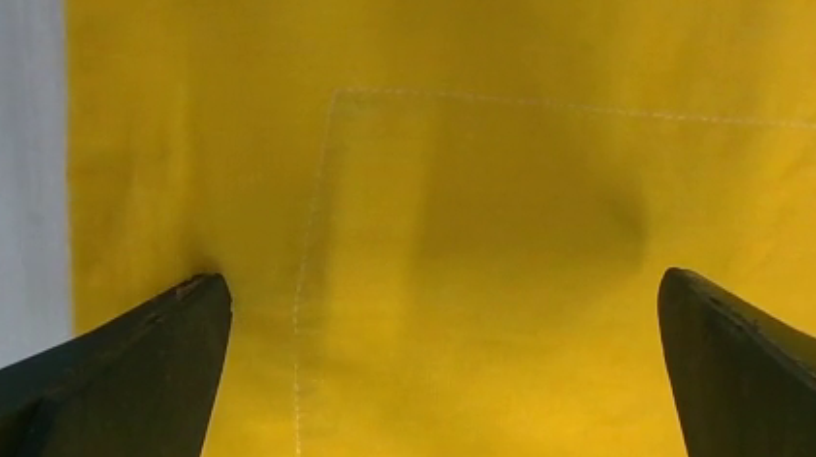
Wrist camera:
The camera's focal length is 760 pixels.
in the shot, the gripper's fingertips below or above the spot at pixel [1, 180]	Below.
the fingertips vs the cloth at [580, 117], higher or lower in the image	Lower.
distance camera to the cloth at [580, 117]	0.145 m.
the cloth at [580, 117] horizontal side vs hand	Right.
